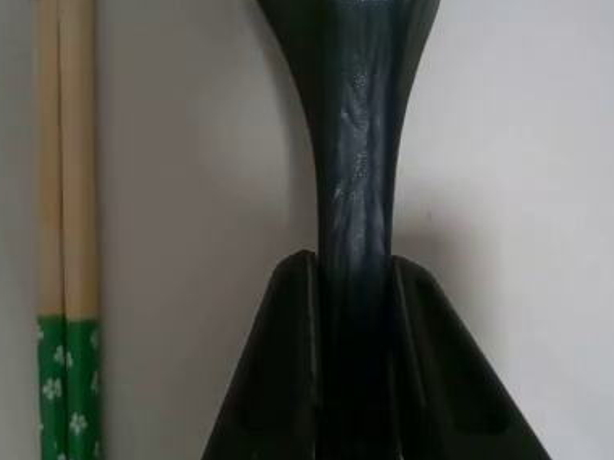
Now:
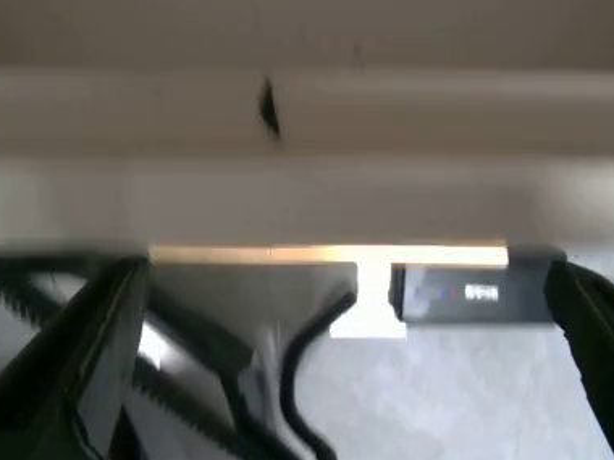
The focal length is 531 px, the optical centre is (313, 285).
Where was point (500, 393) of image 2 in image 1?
out of view
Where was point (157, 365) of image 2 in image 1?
out of view
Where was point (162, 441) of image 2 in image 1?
out of view
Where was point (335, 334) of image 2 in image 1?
out of view
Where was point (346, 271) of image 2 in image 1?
out of view
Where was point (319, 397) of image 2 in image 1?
out of view
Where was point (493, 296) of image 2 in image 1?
out of view
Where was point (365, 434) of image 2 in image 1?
out of view
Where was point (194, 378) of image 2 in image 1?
out of view
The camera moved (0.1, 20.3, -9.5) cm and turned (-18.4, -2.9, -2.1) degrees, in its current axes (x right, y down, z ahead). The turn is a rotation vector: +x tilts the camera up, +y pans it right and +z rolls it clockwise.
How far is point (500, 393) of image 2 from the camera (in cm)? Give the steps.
Match in image 1: out of view, so can't triangulate
Depth by eye ≈ 74.6 cm
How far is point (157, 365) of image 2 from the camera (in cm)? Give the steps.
Match in image 1: out of view, so can't triangulate
Depth by eye ≈ 43.6 cm
